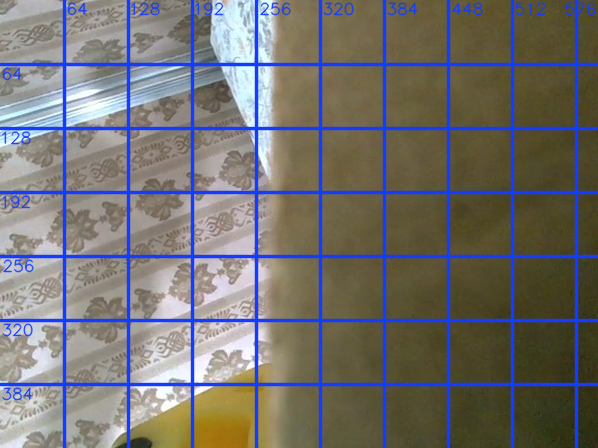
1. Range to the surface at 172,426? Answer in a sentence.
I'd estimate 66 mm.
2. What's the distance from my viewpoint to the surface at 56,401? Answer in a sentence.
The surface at 56,401 sits about 594 mm away.
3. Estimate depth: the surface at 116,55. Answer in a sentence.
It's 610 mm away.
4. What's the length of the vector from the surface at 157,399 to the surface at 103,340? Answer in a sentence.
It comes to 116 mm.
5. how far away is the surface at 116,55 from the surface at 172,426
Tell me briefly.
Best guess: 655 mm.
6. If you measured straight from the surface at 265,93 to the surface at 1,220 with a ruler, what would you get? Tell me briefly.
Close to 437 mm.
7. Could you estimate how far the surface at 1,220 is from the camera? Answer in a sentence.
The surface at 1,220 sits about 615 mm away.
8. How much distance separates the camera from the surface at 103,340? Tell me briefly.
620 mm.
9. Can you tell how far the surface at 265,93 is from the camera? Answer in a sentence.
It's about 497 mm away.
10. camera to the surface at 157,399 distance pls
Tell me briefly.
Somewhere near 623 mm.
